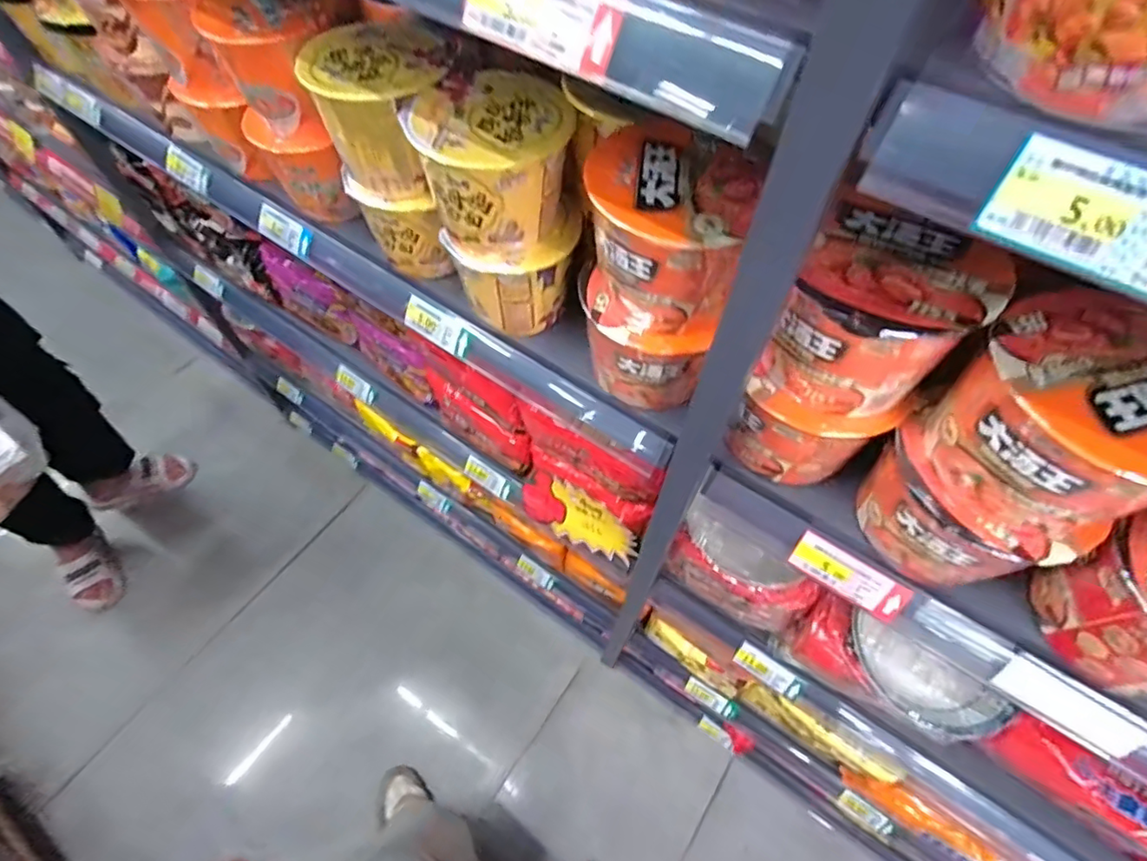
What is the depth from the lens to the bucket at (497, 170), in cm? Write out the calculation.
Edges: (490, 67), (488, 249)
Real span across the view ≈ 15.7 cm
Apparent span = √((490 - 488)² + (249 - 67)²) = 182 px
Focal length ≈ 580 px
Distance = focal length × real span / apparent span = 580 × 15.7 / 182 = 50.0 cm
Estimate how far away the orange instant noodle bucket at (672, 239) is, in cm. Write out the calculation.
Edges: (669, 121), (669, 333)
Real span across the view ≈ 16.9 cm
Apparent span = 333 - 121 = 212 px
Distance = focal length × real span / apparent span = 580 × 16.9 / 212 = 46.2 cm
